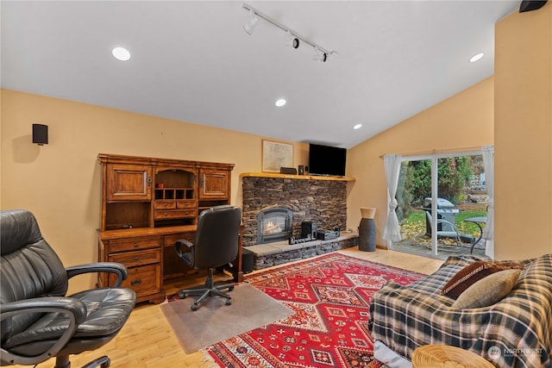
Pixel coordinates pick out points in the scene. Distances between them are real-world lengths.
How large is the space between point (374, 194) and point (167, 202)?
4.26 metres

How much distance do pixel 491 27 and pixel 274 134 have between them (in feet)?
10.4

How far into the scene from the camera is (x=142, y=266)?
2633 mm

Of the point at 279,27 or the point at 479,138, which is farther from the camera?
the point at 479,138

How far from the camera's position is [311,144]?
5047 mm

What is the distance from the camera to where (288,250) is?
413cm

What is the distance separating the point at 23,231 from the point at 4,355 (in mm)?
759

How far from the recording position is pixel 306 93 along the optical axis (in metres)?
3.51

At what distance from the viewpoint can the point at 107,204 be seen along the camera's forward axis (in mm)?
2941

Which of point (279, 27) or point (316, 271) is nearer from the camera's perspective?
point (279, 27)

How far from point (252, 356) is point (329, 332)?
75 cm

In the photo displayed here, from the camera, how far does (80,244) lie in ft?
9.21

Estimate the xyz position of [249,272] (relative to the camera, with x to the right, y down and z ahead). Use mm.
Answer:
(-399, 1348, 3652)

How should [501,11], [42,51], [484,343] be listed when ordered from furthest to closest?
[501,11] > [42,51] > [484,343]

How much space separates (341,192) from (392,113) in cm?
210

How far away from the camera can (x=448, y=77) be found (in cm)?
379

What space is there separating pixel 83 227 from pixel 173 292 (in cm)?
131

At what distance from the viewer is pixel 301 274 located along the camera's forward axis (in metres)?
3.61

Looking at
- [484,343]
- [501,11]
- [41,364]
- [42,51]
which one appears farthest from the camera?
[501,11]

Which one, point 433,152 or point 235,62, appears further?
point 433,152

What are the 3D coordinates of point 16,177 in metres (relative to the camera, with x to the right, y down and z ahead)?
(-2.65, -0.06, 2.46)

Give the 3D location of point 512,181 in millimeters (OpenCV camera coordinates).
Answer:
(2551, -28, 2594)

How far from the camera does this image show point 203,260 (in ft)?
8.34
